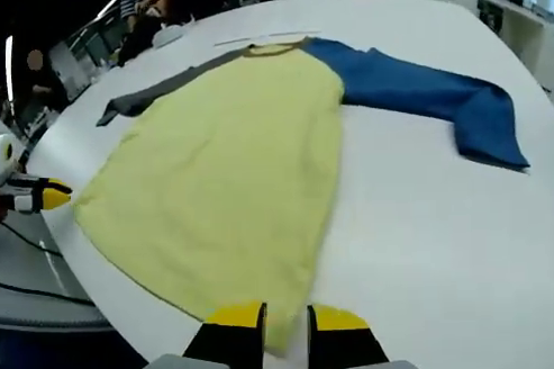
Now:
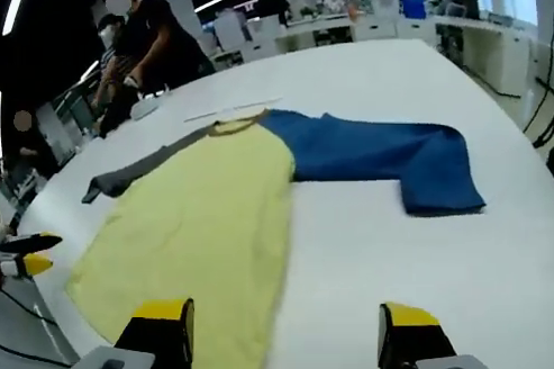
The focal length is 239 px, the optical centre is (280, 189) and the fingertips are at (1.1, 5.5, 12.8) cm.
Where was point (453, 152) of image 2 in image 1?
[501, 109]
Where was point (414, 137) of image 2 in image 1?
[463, 87]
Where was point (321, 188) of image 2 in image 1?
[373, 114]
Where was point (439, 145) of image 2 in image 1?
[488, 100]
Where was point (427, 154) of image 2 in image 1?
[477, 105]
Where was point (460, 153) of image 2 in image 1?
[507, 112]
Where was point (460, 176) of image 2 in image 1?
[507, 133]
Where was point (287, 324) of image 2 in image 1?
[336, 245]
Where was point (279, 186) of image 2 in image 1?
[327, 106]
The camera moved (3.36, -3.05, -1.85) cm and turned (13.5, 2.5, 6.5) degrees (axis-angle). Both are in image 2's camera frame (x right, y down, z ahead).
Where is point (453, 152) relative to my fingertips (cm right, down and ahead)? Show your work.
In image 1: (501, 109)
Lens distortion: too large to triangulate
Depth ~ 22.0 cm
Right of the camera ~ 19.9 cm
Down from the camera ~ -4.3 cm
From the fingertips = (right, down, depth) - fingertips = (19.9, -4.3, 22.0) - (1.1, 5.5, 12.8) = (18.8, -9.8, 9.2) cm
Is that point where the fingertips would close? no
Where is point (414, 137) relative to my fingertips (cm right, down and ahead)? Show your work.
In image 1: (463, 87)
Lens distortion: too large to triangulate
Depth ~ 25.9 cm
Right of the camera ~ 16.7 cm
Down from the camera ~ -6.5 cm
From the fingertips = (right, down, depth) - fingertips = (16.7, -6.5, 25.9) - (1.1, 5.5, 12.8) = (15.6, -12.0, 13.1) cm
Is that point where the fingertips would close? no
